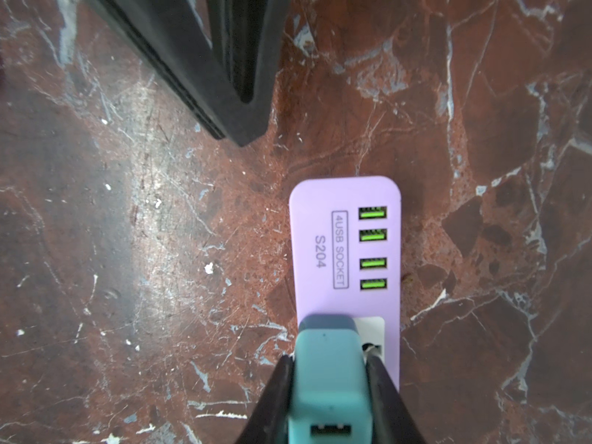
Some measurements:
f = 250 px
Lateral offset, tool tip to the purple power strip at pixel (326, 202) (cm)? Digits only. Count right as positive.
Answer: -0.1
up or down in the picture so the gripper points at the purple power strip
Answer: up
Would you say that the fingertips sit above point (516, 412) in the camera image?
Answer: yes
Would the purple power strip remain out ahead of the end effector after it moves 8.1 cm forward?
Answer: no
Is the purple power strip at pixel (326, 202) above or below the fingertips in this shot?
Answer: above
